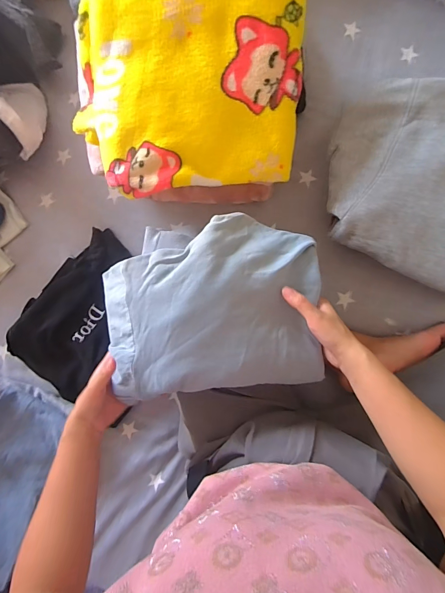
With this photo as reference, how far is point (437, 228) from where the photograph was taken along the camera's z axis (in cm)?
46.2

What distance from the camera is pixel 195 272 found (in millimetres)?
416

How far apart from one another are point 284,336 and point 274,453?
152mm

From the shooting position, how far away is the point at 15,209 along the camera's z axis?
2.087 feet

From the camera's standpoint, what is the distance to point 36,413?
1.903 ft

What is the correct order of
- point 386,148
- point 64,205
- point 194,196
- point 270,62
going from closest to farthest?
1. point 270,62
2. point 386,148
3. point 194,196
4. point 64,205

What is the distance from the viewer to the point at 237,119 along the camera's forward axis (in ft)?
1.432

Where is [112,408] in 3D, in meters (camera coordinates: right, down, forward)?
(-0.158, 0.160, 0.473)

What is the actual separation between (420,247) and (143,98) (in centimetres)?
43.2

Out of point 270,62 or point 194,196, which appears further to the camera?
point 194,196

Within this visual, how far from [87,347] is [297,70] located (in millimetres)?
543

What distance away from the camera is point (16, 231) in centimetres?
63.7

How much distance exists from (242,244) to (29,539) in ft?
1.400

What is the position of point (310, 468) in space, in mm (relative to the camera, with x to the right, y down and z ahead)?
(98, 191, 366)

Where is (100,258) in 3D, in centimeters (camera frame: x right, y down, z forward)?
(-22.0, -6.8, 59.6)

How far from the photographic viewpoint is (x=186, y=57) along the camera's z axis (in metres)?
0.421

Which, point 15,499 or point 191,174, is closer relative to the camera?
point 191,174

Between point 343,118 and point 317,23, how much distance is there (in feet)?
0.756

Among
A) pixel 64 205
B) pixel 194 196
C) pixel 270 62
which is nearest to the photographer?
pixel 270 62

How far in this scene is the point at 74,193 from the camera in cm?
62.7

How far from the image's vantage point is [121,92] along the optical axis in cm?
43.4

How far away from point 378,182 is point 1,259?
665mm
